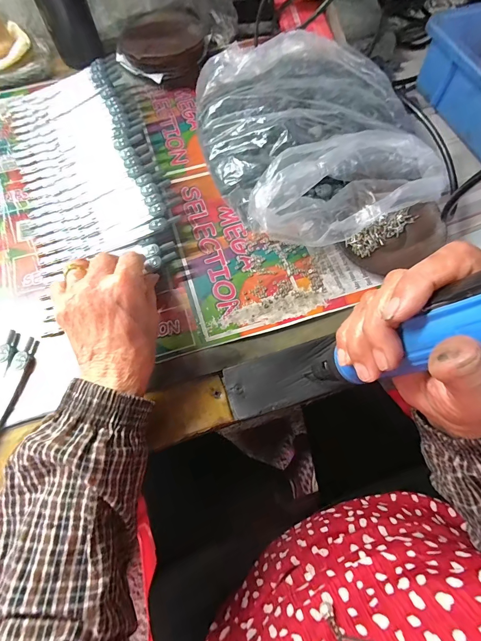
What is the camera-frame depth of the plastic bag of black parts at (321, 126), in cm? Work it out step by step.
Edges: (272, 38), (355, 234)
Real span parallel to the image plane ≈ 24.5 cm
Span in pixels = √((355 − 272)² + (234 − 38)²) = 213 px
Focal length ≈ 320 px
Distance = focal length × real span / span in pixels = 320 × 24.5 / 213 = 36.8 cm
